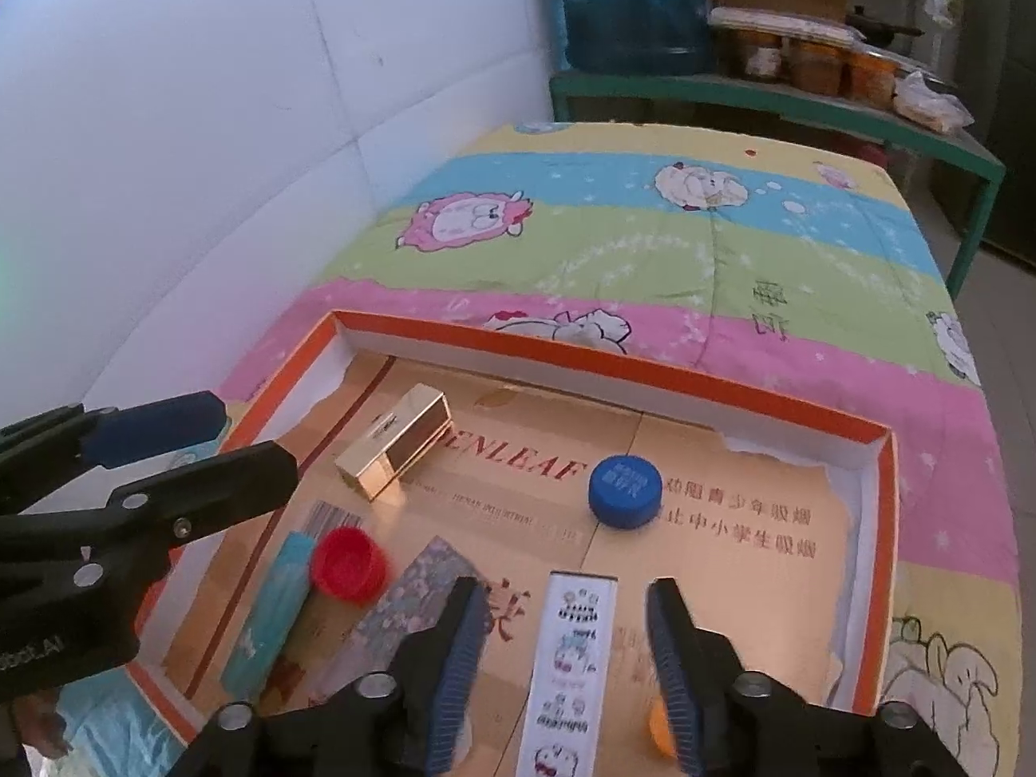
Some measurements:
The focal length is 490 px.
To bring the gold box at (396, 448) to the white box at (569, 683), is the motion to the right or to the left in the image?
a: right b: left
a
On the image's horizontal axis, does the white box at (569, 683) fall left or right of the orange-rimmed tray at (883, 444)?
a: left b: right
a
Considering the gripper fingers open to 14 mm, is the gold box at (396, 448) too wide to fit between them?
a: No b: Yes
b
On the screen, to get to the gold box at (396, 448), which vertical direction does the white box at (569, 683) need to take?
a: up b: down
a
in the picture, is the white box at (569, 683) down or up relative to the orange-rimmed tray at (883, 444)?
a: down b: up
a
